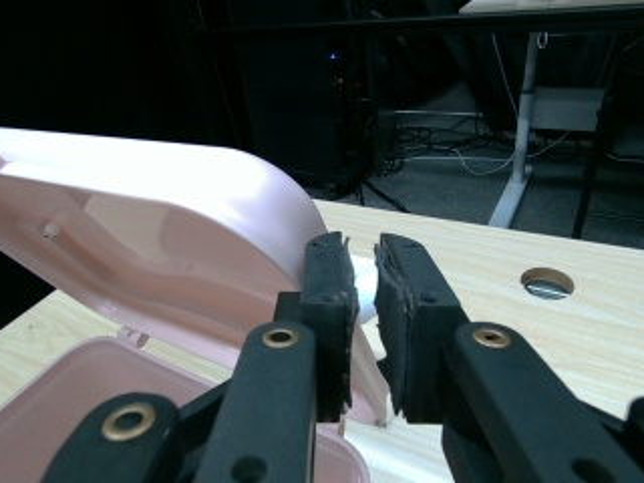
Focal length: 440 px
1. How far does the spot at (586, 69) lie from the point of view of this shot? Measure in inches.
around 66.9 in
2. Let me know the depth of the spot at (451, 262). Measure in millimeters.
around 492 mm
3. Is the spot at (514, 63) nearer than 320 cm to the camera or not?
yes
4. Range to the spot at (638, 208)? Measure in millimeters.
around 1536 mm
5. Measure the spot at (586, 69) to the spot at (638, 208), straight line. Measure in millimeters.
around 586 mm
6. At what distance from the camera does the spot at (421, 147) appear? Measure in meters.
around 2.151 m
